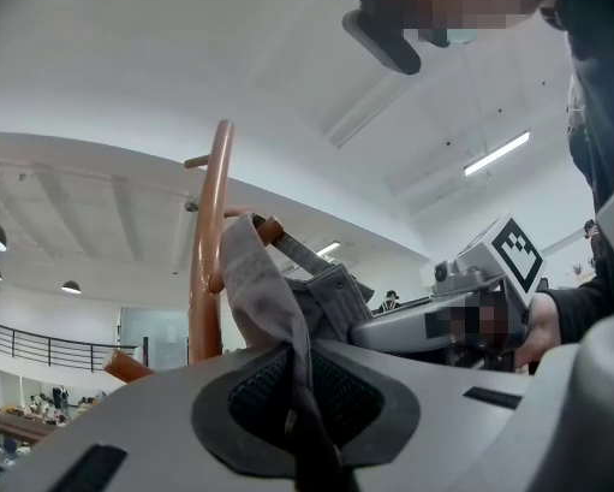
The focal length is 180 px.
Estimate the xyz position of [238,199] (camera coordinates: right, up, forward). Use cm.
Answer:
(-39.9, 27.7, 100.7)

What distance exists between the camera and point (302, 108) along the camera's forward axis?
1771mm

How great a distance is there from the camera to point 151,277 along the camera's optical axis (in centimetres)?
424.6

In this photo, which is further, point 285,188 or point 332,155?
point 332,155

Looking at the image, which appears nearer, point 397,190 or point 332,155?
point 332,155

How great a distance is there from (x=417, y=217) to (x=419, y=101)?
2385 mm

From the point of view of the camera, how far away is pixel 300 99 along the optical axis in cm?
167.0

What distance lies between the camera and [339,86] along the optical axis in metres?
1.568

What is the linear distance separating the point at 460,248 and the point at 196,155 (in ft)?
13.232

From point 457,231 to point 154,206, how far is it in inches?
218.66

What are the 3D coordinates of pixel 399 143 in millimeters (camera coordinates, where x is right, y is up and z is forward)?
(1301, 1442, 2222)

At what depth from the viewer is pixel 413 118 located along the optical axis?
187.0cm

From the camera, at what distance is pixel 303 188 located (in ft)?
4.114

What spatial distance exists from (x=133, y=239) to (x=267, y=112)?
13.368 feet

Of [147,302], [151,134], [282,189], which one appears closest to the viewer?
[151,134]

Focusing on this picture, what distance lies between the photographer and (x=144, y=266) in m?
4.151

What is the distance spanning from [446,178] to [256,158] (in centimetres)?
321.5

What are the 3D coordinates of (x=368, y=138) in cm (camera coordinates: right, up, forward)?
(80.8, 141.2, 214.4)

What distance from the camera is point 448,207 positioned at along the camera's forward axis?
3.071m

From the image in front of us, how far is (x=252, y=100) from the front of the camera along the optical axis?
54.91 inches

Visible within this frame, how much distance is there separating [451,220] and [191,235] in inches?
210.12

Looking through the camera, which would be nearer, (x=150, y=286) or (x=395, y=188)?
(x=395, y=188)

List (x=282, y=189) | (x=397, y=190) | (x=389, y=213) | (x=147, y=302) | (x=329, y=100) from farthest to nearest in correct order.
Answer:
(x=147, y=302), (x=397, y=190), (x=389, y=213), (x=329, y=100), (x=282, y=189)
